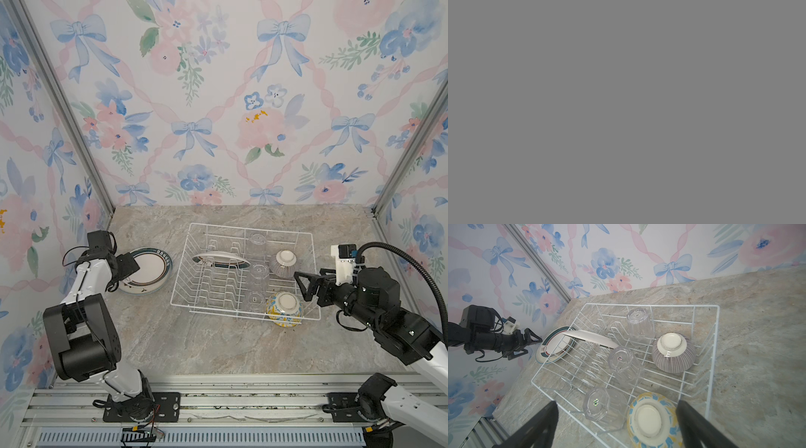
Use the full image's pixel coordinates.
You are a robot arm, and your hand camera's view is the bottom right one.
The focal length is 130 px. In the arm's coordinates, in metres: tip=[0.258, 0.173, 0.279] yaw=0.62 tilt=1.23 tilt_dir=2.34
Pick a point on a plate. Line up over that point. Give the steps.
Plate: at (589, 338)
Where the gripper would land: (656, 435)
Offset right in the picture ≈ -0.115 m
Offset up in the picture ≈ 0.184 m
Picture right, in the arm's axes = (cos(yaw), sin(yaw)) = (cos(0.62), sin(0.62)) = (0.814, 0.581)
Picture up, in the arm's axes = (-sin(yaw), cos(yaw)) = (-0.581, 0.814)
Move = offset right * picture right + offset up * picture up = -0.115 * (0.814, 0.581) + 0.184 * (-0.581, 0.814) = (-0.201, 0.083) m
Goal = tip + move = (0.258, 0.173) + (-0.201, 0.083) = (0.057, 0.256) m
Length of the move = sqrt((-0.201)^2 + 0.083^2) = 0.217 m
Lined up already (within 0.02 m)? 0.217 >= 0.02, so no
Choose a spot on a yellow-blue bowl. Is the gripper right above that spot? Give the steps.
Yellow-blue bowl: at (653, 419)
Where the gripper would land: (656, 435)
Offset right in the picture ≈ -0.001 m
Offset up in the picture ≈ 0.023 m
Picture right, in the arm's axes = (cos(yaw), sin(yaw)) = (cos(0.62), sin(0.62)) = (0.814, 0.581)
Picture up, in the arm's axes = (-sin(yaw), cos(yaw)) = (-0.581, 0.814)
Move = offset right * picture right + offset up * picture up = -0.001 * (0.814, 0.581) + 0.023 * (-0.581, 0.814) = (-0.014, 0.018) m
Goal = tip + move = (0.258, 0.173) + (-0.014, 0.018) = (0.244, 0.191) m
Length of the move = sqrt((-0.014)^2 + 0.018^2) = 0.023 m
Lined up (within 0.02 m)? 0.023 >= 0.02, so no
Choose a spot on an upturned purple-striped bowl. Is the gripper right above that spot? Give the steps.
Upturned purple-striped bowl: at (674, 352)
Where the gripper would land: (656, 435)
Offset right in the picture ≈ 0.074 m
Offset up in the picture ≈ 0.150 m
Picture right, in the arm's axes = (cos(yaw), sin(yaw)) = (cos(0.62), sin(0.62)) = (0.814, 0.581)
Picture up, in the arm's axes = (-sin(yaw), cos(yaw)) = (-0.581, 0.814)
Move = offset right * picture right + offset up * picture up = 0.074 * (0.814, 0.581) + 0.150 * (-0.581, 0.814) = (-0.027, 0.165) m
Goal = tip + move = (0.258, 0.173) + (-0.027, 0.165) = (0.231, 0.338) m
Length of the move = sqrt((-0.027)^2 + 0.165^2) = 0.167 m
Lined up (within 0.02 m)? 0.167 >= 0.02, so no
